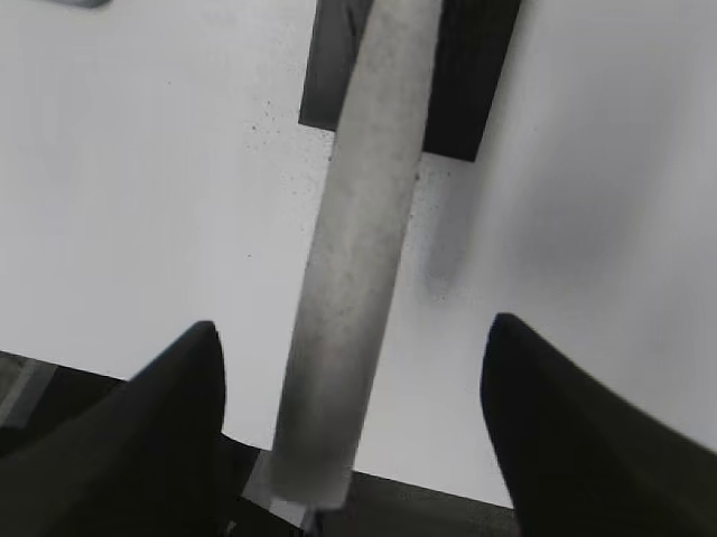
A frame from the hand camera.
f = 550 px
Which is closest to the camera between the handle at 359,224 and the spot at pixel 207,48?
The handle at 359,224 is nearer the lens.
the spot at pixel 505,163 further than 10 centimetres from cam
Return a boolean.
true
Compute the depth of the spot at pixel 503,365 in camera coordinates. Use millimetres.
It's about 106 millimetres away.
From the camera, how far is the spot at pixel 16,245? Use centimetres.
28.1 centimetres.
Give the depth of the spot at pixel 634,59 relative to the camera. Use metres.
Approximately 0.221 metres.
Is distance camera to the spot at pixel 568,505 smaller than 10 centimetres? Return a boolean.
true
